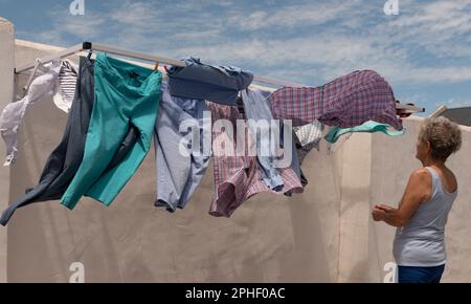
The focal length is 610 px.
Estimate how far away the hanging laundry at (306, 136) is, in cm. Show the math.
Opposite edges: (294, 133), (323, 125)
True span: about 19.3 cm
Span in the image = sqrt((323 - 294)^2 + (133 - 125)^2) = 30 px
Depth = focal length * true span / span in the image = 610 * 19.3 / 30 = 392.4 cm
